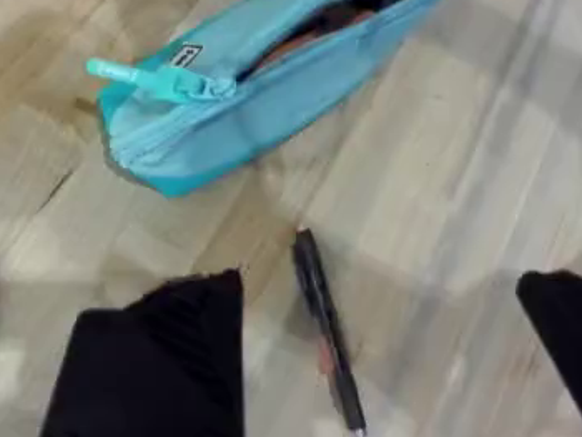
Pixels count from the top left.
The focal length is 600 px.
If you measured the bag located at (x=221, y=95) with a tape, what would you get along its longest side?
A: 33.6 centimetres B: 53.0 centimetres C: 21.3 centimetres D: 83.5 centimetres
C
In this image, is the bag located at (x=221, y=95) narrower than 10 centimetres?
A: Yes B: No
A
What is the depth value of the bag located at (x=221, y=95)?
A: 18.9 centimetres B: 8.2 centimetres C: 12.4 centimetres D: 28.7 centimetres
D
